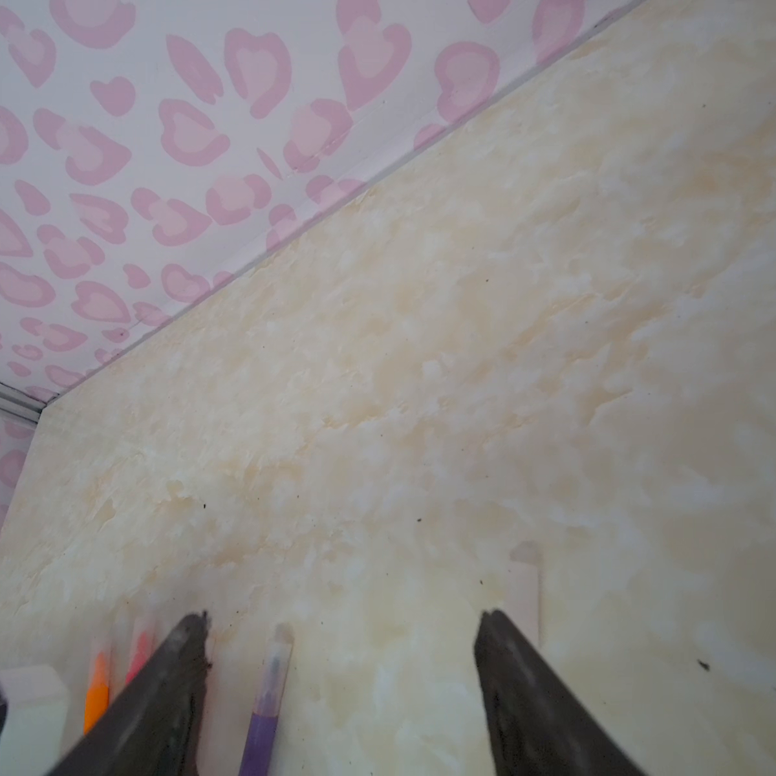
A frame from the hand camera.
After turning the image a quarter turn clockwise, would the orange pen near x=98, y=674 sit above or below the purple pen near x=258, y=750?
above

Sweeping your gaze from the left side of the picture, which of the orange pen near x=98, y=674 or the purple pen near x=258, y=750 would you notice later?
the purple pen

